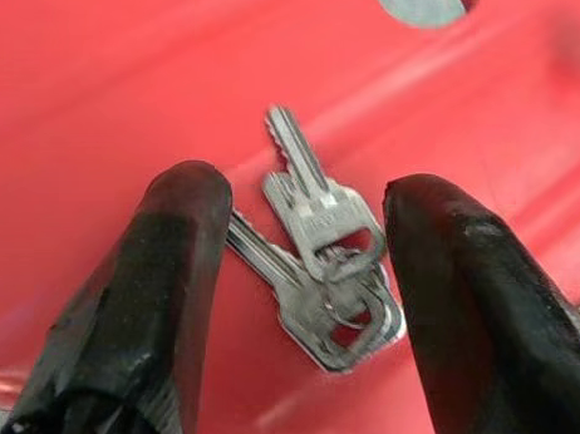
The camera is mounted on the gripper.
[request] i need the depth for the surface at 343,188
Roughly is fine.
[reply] 12 cm
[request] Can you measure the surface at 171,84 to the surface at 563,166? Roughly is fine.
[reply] 10 cm
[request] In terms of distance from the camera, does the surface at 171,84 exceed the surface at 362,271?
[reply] Yep
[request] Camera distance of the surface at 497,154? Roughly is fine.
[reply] 12 cm
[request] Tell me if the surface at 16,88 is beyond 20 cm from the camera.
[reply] Nope
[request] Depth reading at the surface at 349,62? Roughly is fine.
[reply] 13 cm
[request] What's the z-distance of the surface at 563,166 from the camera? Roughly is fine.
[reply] 12 cm
